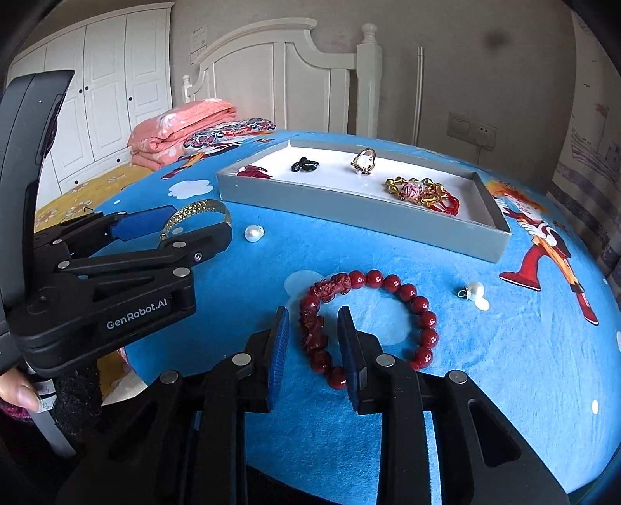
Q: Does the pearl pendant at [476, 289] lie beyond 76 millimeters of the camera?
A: yes
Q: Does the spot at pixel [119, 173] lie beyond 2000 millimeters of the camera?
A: no
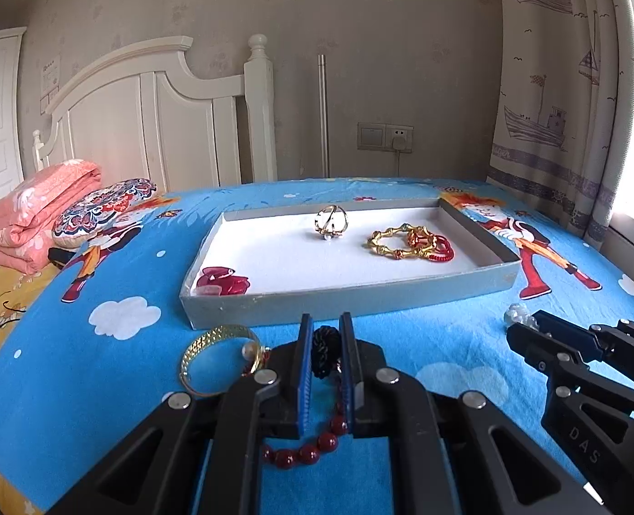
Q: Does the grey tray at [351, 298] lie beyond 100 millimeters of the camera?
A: yes
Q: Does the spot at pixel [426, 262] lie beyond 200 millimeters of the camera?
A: yes
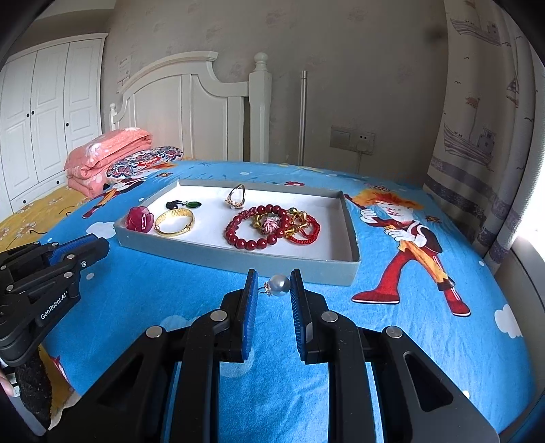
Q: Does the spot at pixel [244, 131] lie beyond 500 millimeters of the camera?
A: yes
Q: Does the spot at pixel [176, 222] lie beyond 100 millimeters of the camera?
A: yes
